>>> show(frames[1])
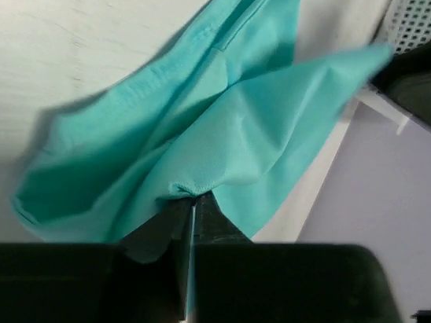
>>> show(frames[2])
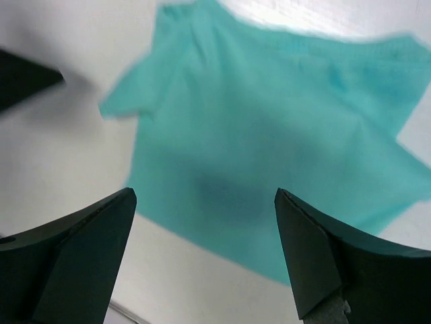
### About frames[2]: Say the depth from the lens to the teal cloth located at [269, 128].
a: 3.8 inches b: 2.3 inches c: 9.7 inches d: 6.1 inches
c

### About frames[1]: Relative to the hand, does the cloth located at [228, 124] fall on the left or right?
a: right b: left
a

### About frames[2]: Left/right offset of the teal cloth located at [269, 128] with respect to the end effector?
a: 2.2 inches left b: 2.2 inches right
b

